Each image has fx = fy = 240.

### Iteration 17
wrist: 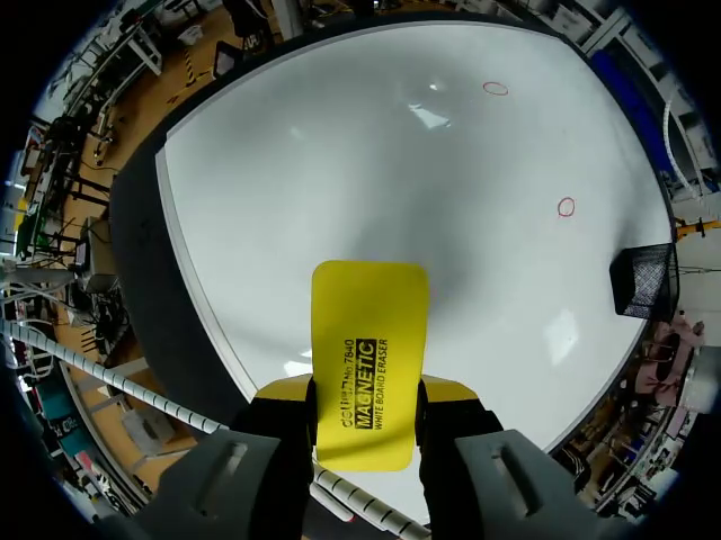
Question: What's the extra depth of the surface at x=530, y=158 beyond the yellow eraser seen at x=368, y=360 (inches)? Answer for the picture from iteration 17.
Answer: 3.5 in.

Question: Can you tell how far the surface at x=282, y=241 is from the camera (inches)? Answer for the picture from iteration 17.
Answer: 6.8 in.


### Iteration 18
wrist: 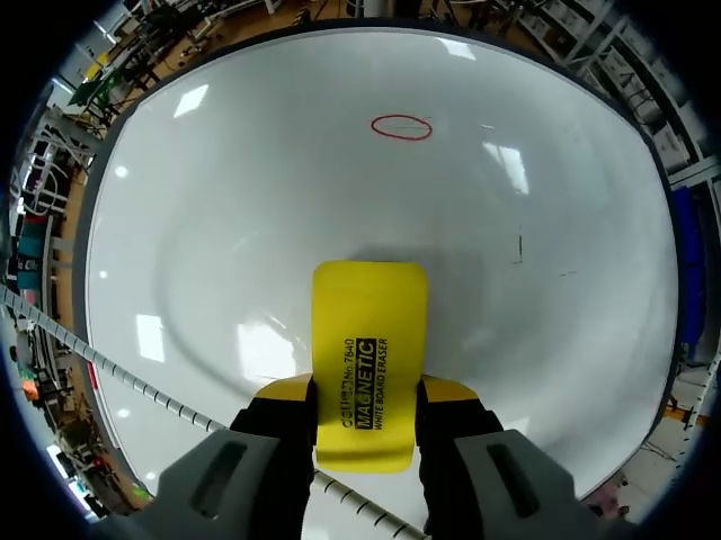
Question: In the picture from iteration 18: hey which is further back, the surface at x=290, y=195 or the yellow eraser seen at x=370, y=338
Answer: The surface at x=290, y=195.

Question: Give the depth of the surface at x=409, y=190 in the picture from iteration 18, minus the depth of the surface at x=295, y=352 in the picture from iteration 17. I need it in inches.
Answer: -1.7 in.

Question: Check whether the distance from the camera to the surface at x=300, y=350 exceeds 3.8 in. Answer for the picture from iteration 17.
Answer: Yes.

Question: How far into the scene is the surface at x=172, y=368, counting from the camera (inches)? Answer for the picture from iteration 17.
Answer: 6.7 in.

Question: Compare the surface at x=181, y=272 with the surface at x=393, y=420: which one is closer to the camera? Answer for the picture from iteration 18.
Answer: The surface at x=393, y=420.

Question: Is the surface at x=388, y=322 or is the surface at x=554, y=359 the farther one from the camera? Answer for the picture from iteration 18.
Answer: The surface at x=554, y=359.

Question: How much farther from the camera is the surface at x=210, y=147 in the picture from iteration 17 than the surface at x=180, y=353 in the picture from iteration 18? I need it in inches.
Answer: 1.9 in.

